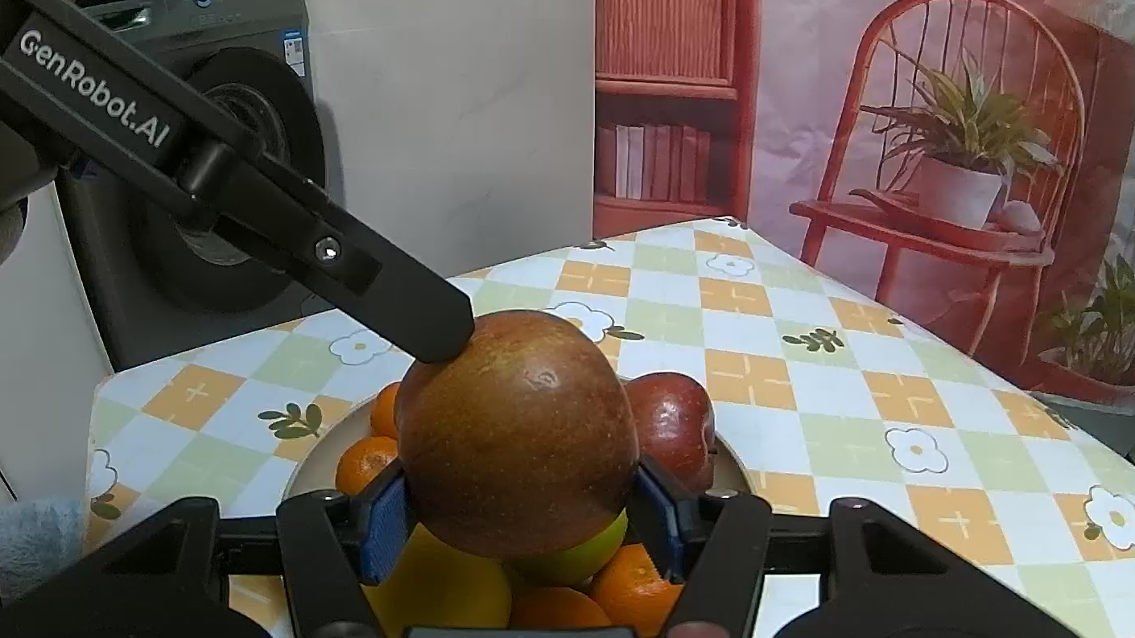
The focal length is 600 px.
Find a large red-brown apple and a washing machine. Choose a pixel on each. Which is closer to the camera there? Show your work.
Large red-brown apple: at (517, 434), depth ~ 11.1 cm
Washing machine: at (168, 290), depth ~ 84.5 cm
Compare the depths: 11.1 < 84.5
Closer to the camera: large red-brown apple
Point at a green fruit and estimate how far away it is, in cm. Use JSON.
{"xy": [575, 565], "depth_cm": 18.5}
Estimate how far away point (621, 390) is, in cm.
12.6
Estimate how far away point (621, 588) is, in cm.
18.6
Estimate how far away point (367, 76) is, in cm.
113.3
